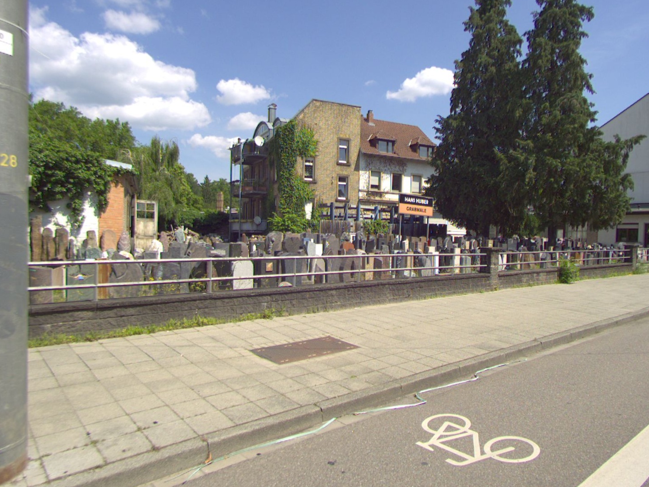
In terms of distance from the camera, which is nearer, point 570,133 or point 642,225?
point 570,133

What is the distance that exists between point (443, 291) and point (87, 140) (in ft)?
274

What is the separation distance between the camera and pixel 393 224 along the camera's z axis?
28.2m

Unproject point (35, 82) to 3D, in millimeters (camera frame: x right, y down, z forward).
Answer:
(-1702, -914, 2638)

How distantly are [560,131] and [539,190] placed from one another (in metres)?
2.97

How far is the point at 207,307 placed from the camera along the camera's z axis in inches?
248

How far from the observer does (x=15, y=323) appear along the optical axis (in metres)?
4.85

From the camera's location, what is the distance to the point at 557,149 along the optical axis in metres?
22.0

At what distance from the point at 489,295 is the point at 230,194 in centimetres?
3651

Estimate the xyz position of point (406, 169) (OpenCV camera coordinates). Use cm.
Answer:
(763, -665, 4136)

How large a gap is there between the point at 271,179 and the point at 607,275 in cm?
2834

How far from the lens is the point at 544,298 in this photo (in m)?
9.96

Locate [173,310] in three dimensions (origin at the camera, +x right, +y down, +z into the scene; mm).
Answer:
(-2019, 862, 5982)

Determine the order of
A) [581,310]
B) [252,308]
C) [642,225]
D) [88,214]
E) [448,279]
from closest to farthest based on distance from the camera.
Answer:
[252,308], [581,310], [448,279], [88,214], [642,225]

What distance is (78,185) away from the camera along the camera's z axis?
598 inches

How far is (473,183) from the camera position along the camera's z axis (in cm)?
2618

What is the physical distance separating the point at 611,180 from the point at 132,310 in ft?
78.7

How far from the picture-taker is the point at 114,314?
18.1 ft

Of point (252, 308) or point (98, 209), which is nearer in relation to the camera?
point (252, 308)

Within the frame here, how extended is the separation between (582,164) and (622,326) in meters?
16.4

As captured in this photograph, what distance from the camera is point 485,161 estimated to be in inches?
1021

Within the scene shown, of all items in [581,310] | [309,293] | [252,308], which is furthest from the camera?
[581,310]

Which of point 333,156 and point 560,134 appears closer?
point 560,134
